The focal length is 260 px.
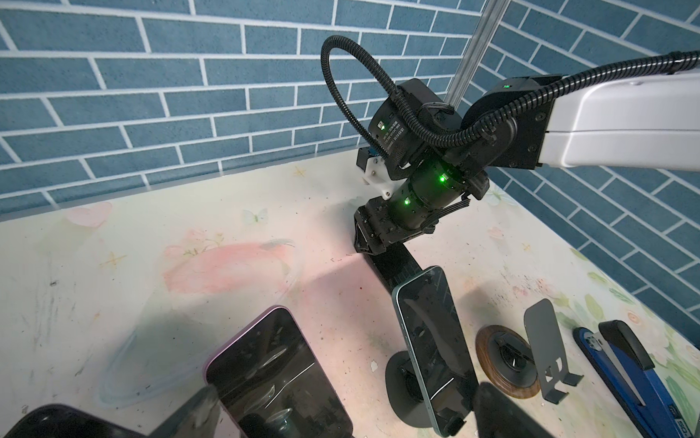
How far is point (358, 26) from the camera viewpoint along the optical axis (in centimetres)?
49.8

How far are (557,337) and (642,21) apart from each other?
0.523m

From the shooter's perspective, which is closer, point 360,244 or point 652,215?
point 360,244

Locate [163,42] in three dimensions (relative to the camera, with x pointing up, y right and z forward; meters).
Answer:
(0.216, -0.247, 0.360)

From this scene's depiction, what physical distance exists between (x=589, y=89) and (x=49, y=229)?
605 millimetres

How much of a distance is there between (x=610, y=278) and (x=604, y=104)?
0.604 metres

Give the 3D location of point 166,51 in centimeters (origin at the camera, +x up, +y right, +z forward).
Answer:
(20.9, -24.8, 36.7)

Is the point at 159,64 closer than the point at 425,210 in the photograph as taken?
No

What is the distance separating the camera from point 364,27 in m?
0.506

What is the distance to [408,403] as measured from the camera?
0.980 feet

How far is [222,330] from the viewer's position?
31.0 cm

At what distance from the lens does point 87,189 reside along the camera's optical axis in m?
0.412

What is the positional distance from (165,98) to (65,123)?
4.87 inches

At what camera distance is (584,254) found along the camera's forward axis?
605mm

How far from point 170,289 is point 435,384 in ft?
1.118

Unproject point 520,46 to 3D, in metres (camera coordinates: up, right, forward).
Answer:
(0.359, 0.384, 0.632)

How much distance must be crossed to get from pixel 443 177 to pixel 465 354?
175mm

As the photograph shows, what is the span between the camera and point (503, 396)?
0.249 ft

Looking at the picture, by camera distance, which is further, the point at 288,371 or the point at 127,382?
the point at 127,382

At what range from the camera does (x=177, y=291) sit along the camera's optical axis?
0.331 m

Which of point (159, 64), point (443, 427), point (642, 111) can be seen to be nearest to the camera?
point (642, 111)

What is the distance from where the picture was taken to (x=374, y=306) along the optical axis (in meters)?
0.376

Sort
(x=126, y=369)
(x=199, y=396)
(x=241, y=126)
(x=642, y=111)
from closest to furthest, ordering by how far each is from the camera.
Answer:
(x=199, y=396), (x=642, y=111), (x=126, y=369), (x=241, y=126)
